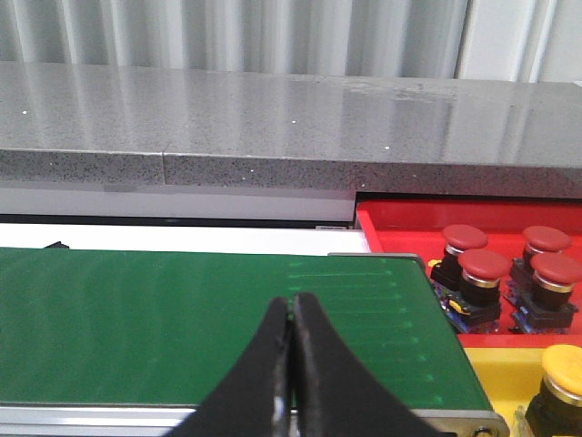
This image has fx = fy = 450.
Prompt: Please determine how far apart pixel (240, 204) and pixel (44, 17) are. Give it in m.
Response: 0.691m

Prompt: Give the pixel coordinates of the green belt.
Response: (209, 328)

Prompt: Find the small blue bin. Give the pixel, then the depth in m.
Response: not in frame

